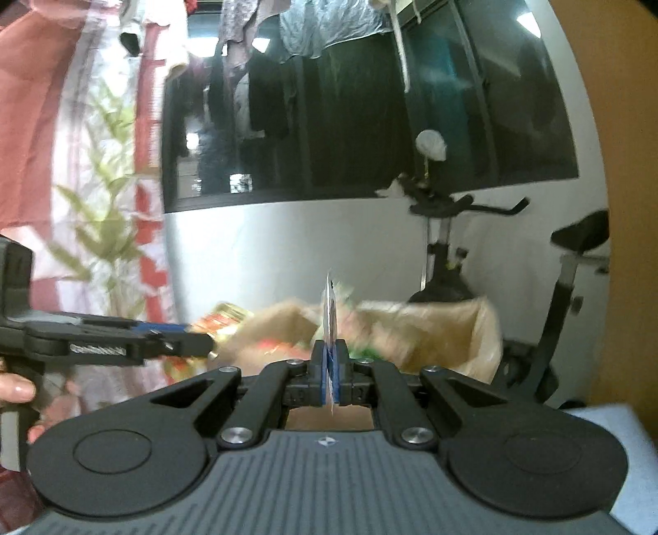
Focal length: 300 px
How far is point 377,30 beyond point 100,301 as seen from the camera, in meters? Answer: 0.260 m
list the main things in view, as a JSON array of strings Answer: ["black gripper", "second black handheld device", "hand", "brown paper-like container", "shiny colourful packet", "patterned curtain", "window", "hanging clothes", "exercise bike"]
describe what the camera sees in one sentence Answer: A black gripper with its jaws close together points at a brown paper-like container of items, with a patterned curtain, dark windows and an exercise bike behind it, and a hand holding a second black device at the left.
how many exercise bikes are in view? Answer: one
